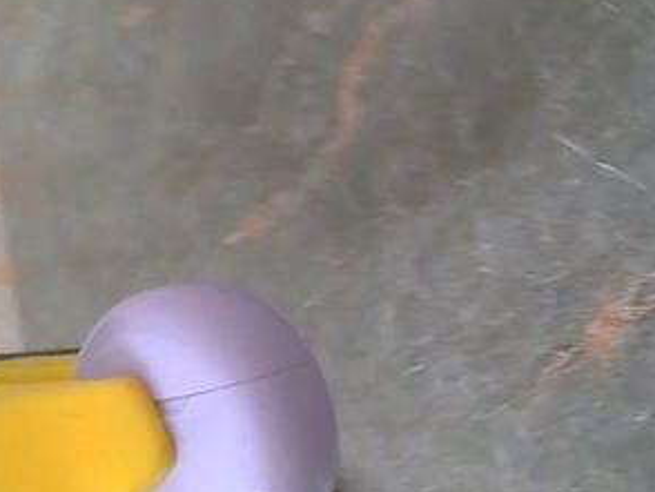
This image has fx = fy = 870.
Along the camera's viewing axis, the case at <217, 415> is 13.3 cm out.
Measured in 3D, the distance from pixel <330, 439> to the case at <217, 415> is 1.9 cm.
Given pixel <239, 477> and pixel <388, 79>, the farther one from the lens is pixel <388, 79>.
